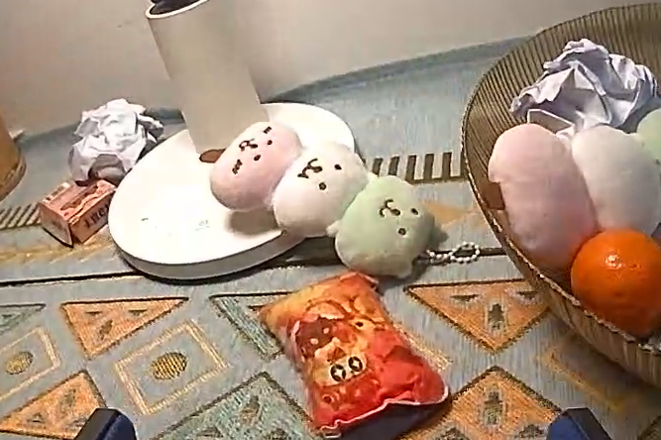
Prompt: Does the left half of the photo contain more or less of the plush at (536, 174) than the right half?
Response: less

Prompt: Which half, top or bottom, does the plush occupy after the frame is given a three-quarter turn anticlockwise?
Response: bottom

